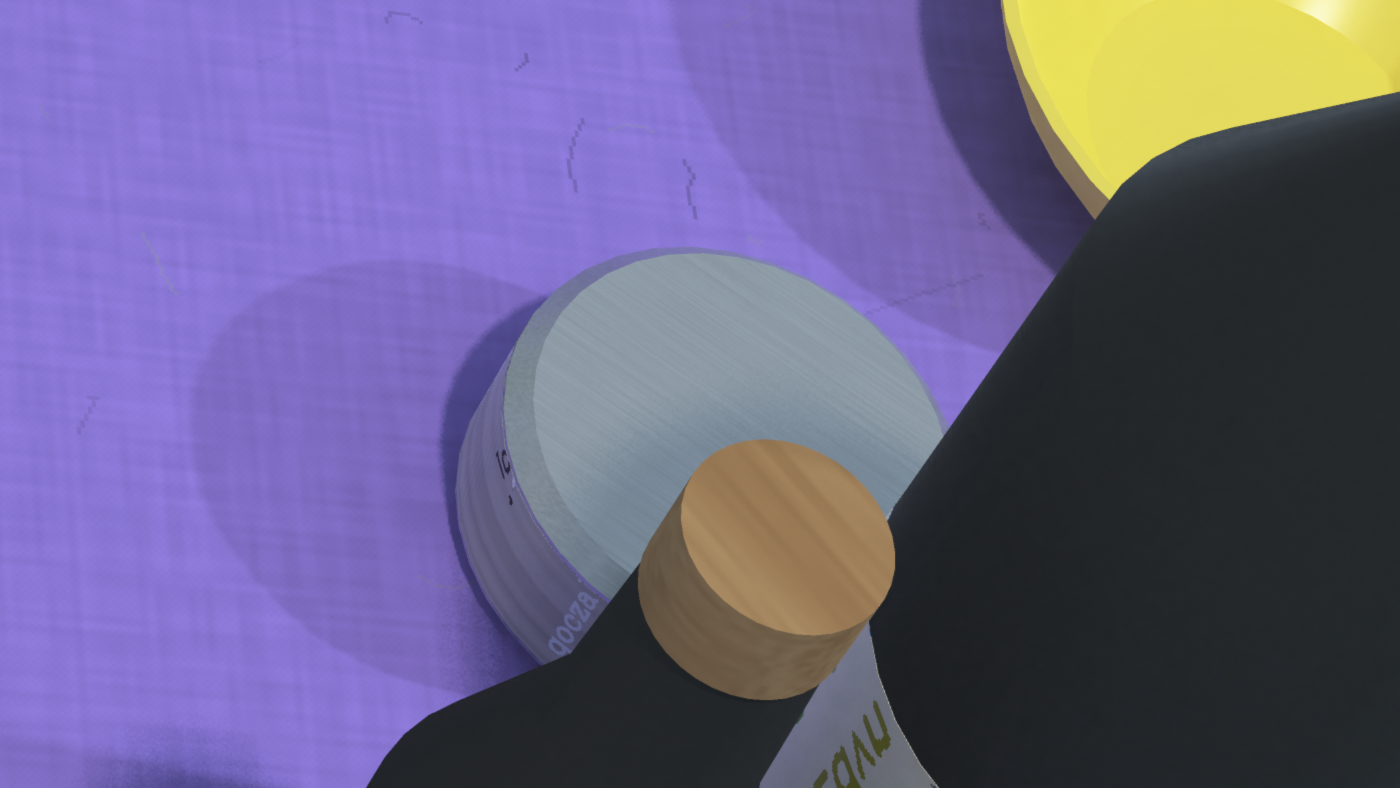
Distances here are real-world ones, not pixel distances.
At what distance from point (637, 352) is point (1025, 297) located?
111 millimetres

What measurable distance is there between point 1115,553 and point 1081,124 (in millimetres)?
342

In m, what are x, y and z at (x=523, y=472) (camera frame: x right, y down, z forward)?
(-0.030, 0.013, 1.051)

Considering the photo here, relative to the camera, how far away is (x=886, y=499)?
1071 mm

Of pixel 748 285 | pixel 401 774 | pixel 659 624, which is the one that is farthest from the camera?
pixel 748 285

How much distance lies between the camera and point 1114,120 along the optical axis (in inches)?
46.45

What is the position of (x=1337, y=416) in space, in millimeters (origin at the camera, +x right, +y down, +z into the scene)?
(84, 3, 817)

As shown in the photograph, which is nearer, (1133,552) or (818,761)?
(1133,552)

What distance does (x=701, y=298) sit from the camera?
42.56 inches

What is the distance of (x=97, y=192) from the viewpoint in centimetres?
109.2

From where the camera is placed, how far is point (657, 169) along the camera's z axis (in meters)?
1.140

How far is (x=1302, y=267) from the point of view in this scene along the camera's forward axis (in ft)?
2.685

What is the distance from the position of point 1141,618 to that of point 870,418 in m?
0.241

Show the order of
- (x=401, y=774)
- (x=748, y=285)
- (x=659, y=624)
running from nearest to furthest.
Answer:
(x=659, y=624)
(x=401, y=774)
(x=748, y=285)

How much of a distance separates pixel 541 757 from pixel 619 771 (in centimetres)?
1.6

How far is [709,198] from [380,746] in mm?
144

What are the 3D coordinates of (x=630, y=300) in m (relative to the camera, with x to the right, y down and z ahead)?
(-0.012, -0.016, 1.075)

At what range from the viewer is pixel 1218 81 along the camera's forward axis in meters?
1.195

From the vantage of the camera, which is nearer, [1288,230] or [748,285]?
[1288,230]

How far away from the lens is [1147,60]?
1.191 meters

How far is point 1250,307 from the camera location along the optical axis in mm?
823

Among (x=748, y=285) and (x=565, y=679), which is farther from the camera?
(x=748, y=285)

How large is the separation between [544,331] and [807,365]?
48 millimetres
